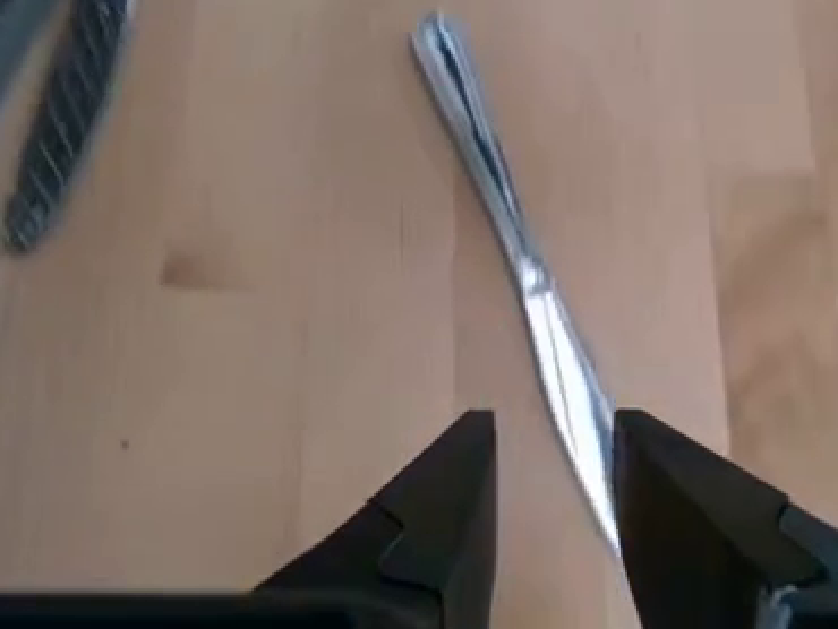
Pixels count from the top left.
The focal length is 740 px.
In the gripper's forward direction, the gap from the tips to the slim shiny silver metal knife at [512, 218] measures sixteen centimetres.
